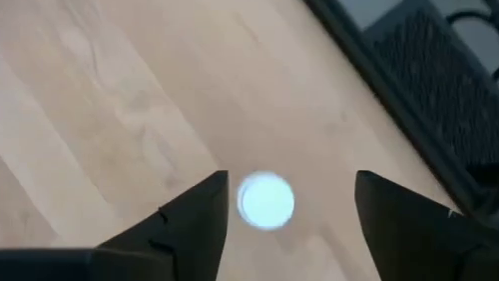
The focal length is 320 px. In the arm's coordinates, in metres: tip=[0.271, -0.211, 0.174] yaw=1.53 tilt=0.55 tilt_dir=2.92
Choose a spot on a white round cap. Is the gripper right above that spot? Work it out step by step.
White round cap: at (265, 200)
Going straight down, the gripper lands at: (258, 183)
Gap right in the picture ≈ 0.005 m
Gap up in the picture ≈ -0.011 m
Picture right, in the arm's axes = (cos(yaw), sin(yaw)) = (cos(1.53), sin(1.53)) = (0.041, 0.999)
Picture up, in the arm's axes = (-sin(yaw), cos(yaw)) = (-0.999, 0.041)
Move = gap right · picture right + gap up · picture up = 0.005 · (0.041, 0.999) + (-0.011) · (-0.999, 0.041) = (0.011, 0.005) m
New position = tip + move = (0.271, -0.211) + (0.011, 0.005) = (0.282, -0.206) m
Length of the move = √(0.011² + 0.005²) = 0.012 m
Lined up (within 0.02 m)? 0.012 < 0.02, so yes
